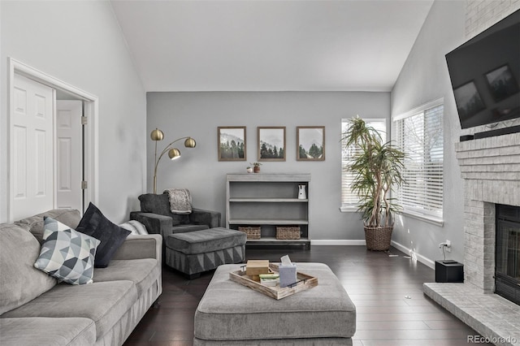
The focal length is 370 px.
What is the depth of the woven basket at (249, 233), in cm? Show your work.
Opposite edges: (238, 230), (261, 230)
Physical span ~ 35.1 cm
Span in the image = 261 - 238 = 23 px
Distance = focal length * physical span / span in the image = 370 * 35.1 / 23 = 564.7 cm
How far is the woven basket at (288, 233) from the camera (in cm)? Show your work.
Opposite edges: (275, 233), (300, 233)
Physical span ~ 38.3 cm
Span in the image = 300 - 275 = 25 px
Distance = focal length * physical span / span in the image = 370 * 38.3 / 25 = 566.8 cm
